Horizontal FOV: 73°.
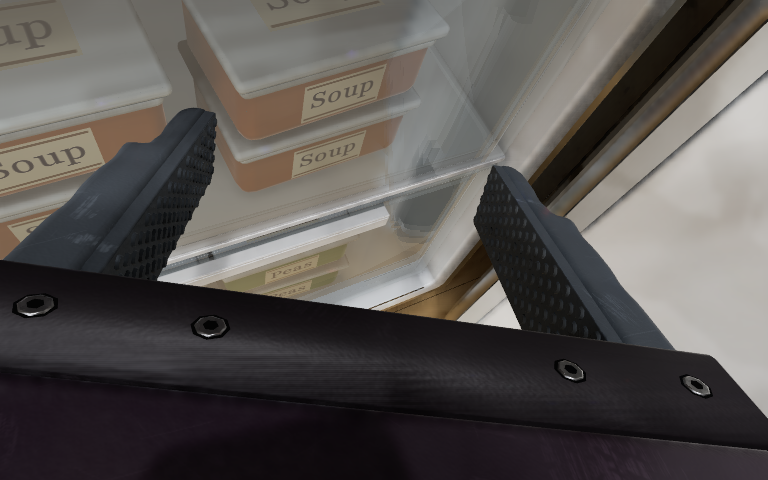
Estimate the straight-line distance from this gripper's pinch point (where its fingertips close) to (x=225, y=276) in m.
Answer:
0.258

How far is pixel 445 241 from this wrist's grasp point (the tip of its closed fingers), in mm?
464

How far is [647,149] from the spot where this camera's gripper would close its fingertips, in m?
0.250

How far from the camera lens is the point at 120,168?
12.1cm

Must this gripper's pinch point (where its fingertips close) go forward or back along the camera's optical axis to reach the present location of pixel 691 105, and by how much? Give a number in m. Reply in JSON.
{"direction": "forward", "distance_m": 0.127}

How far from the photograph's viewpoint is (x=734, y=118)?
303 millimetres

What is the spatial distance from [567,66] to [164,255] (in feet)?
1.147

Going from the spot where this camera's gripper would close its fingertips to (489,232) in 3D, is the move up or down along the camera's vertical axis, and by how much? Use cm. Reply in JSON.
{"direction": "down", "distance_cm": 2.2}

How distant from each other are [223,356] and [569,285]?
86 mm

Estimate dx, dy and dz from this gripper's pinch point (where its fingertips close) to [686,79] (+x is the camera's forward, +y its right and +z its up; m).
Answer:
(0.132, 0.193, 0.073)

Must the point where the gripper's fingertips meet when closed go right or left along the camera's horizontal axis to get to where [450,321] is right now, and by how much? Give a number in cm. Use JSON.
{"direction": "right", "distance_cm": 2.1}

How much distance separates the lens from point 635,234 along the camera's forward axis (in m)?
0.401

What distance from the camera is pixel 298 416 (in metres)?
0.057

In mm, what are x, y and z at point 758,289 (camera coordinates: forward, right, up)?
(365, 261, -35)

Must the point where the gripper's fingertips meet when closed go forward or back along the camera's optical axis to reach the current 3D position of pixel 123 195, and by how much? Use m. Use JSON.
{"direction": "back", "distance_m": 0.073}

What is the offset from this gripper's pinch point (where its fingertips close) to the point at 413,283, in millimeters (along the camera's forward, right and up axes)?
(520, 50, -83)

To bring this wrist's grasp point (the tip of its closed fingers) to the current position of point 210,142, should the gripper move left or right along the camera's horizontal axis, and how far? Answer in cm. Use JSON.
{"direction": "left", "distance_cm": 4.4}

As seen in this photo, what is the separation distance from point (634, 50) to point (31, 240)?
385 millimetres

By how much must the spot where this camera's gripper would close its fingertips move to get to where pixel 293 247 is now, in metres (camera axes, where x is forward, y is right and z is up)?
(0.236, -0.062, -0.030)

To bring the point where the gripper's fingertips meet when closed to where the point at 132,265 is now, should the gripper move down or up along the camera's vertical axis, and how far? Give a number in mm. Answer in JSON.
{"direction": "down", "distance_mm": 29}
